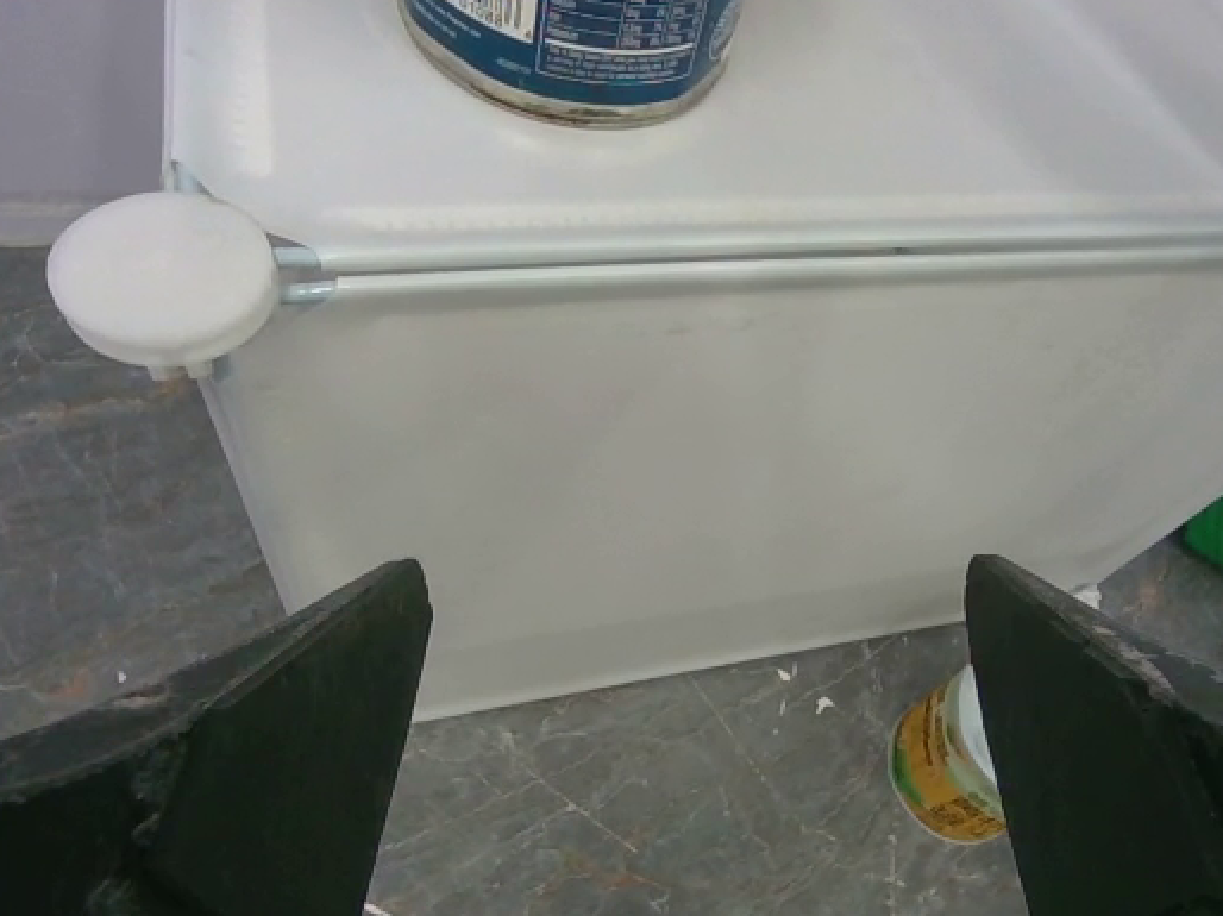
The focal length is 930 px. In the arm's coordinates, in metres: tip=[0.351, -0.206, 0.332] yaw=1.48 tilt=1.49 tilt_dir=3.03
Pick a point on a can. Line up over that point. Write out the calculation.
Can: pixel (579, 5)
Where the gripper would land: (541, 904)
Offset right in the image ≈ -0.030 m (measured parallel to the ground, though from here the point appears right of the landing spot)
Offset up in the image ≈ 0.119 m
Image right, in the arm's axes = (cos(yaw), sin(yaw)) = (cos(1.48), sin(1.48)) = (0.091, 0.996)
Image up, in the arm's axes = (-sin(yaw), cos(yaw)) = (-0.996, 0.091)
Move = offset right · image right + offset up · image up = -0.030 · (0.091, 0.996) + 0.119 · (-0.996, 0.091) = (-0.121, -0.019) m
New position = tip + move = (0.351, -0.206) + (-0.121, -0.019) = (0.230, -0.225) m
Length of the move = √((-0.121)² + (-0.019)²) = 0.122 m
Lined up to begin with (within 0.02 m)? 0.122 ≥ 0.02, so no
